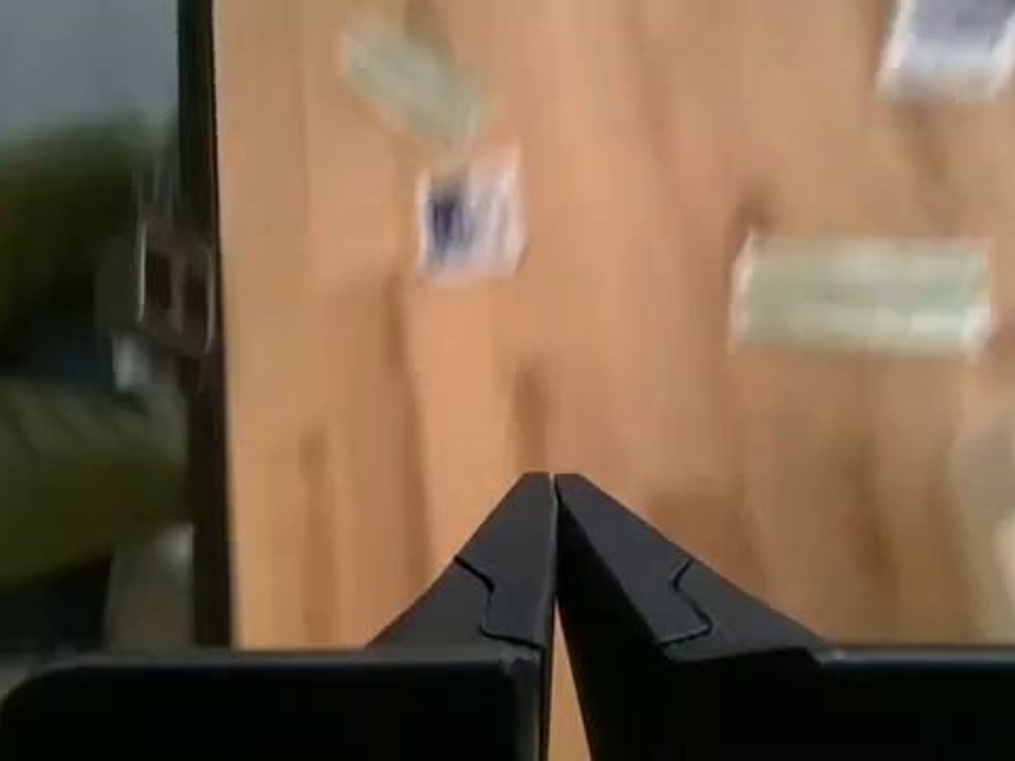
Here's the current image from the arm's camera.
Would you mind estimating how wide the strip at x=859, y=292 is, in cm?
4.6

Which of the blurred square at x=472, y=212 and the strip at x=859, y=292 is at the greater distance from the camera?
blurred square

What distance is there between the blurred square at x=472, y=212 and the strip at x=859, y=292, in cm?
16.6

